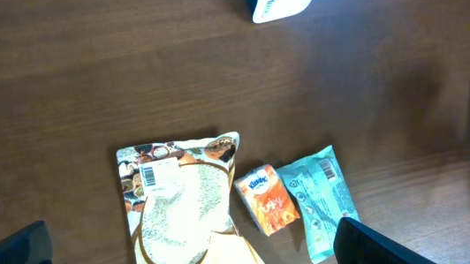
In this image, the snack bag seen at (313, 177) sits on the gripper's right.
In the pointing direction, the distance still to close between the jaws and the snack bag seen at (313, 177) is 8.9 in.
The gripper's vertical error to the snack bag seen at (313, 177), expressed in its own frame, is 5.2 in down.
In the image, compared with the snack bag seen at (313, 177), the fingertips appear lower.
